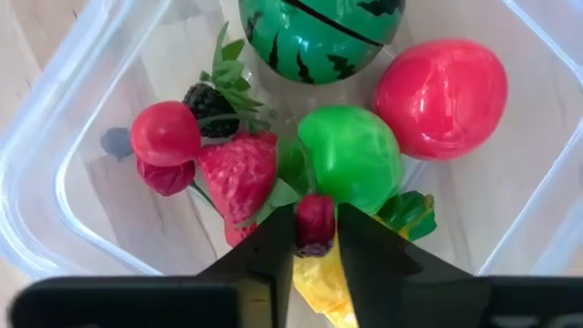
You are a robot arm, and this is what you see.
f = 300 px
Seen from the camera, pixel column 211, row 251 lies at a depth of 157 mm.
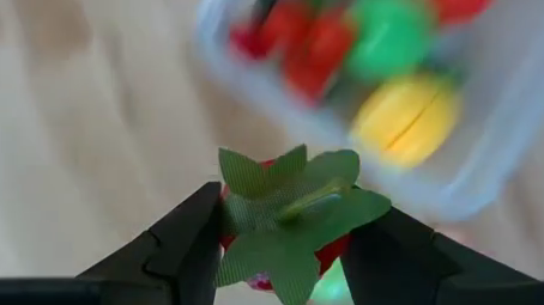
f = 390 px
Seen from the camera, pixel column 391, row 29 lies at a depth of 205 mm.
